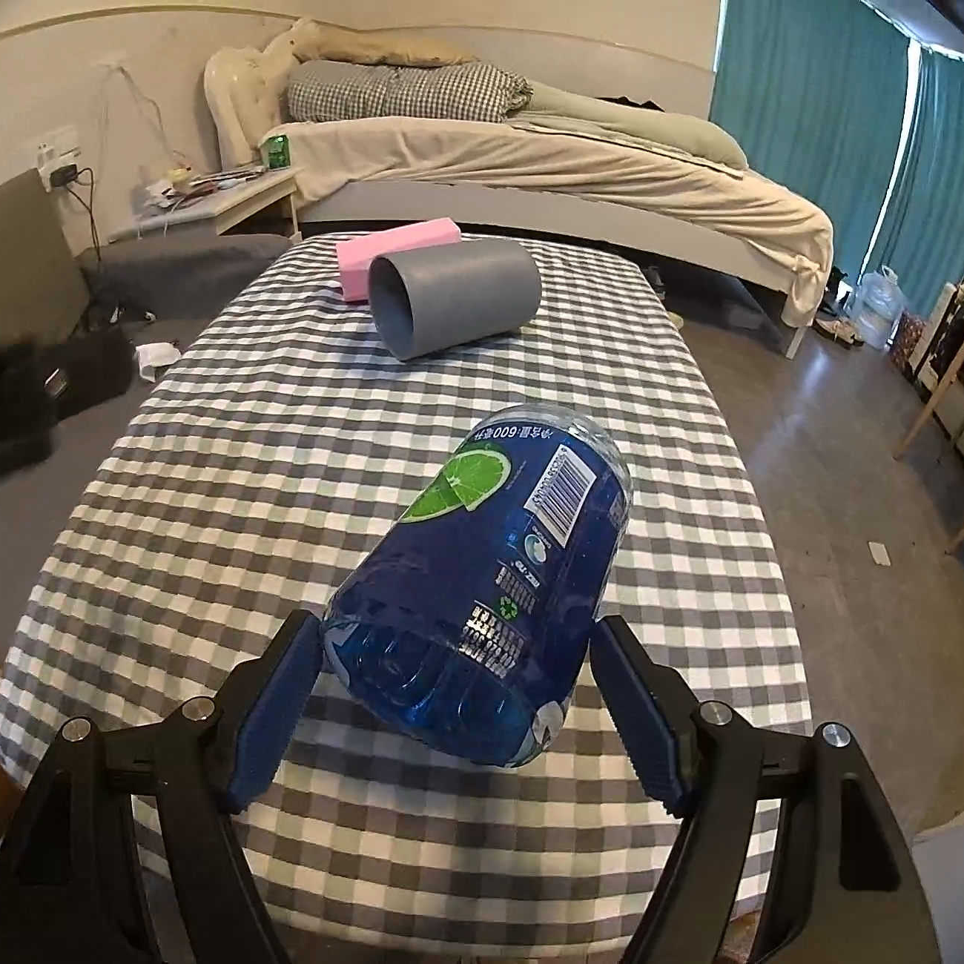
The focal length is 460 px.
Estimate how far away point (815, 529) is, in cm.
84.3
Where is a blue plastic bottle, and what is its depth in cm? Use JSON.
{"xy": [460, 630], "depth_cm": 8.7}
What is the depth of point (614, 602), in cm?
18.2
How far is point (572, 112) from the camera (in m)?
1.264
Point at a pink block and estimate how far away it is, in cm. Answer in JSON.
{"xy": [357, 252], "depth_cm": 30.5}
